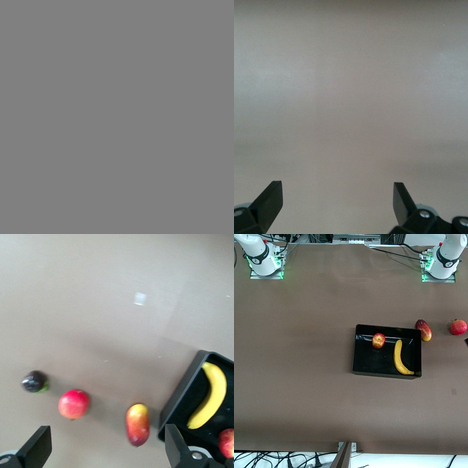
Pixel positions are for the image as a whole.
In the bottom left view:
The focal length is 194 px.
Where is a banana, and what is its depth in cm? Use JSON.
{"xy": [210, 396], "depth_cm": 48.5}
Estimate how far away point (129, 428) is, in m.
0.524
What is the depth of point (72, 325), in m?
0.535
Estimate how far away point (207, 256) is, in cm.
45.9
